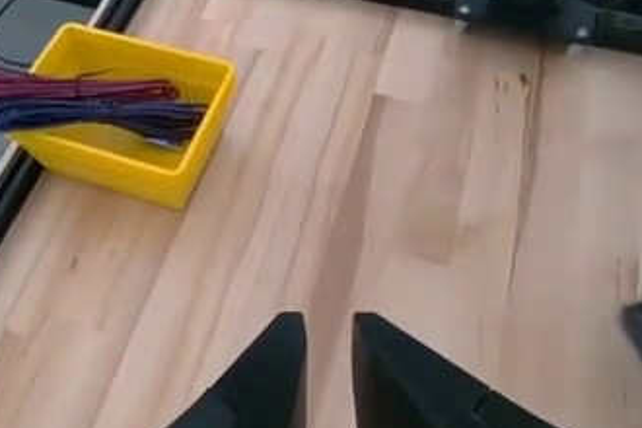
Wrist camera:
I need to center on the yellow bin at pixel [102, 154]. Shift left or right?
Left
Approach-axis distance from fingertips to the yellow bin at pixel [102, 154], please. Roughly is fine. Don't use digits.
Thirty-five centimetres
